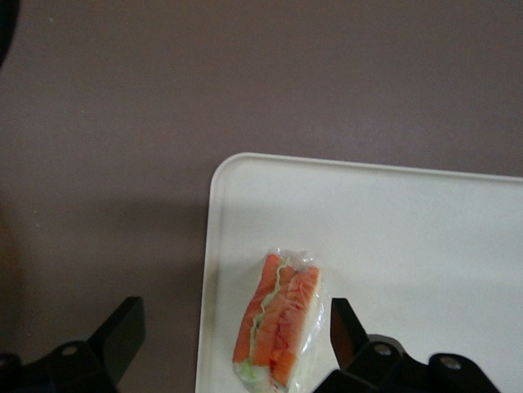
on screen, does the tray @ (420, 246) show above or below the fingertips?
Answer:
Above
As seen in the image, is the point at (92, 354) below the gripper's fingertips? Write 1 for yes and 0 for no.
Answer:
1
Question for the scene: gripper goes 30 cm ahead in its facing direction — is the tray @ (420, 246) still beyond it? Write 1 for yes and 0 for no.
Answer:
0
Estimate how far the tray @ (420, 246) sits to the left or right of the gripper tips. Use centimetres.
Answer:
Right by 16.0 cm
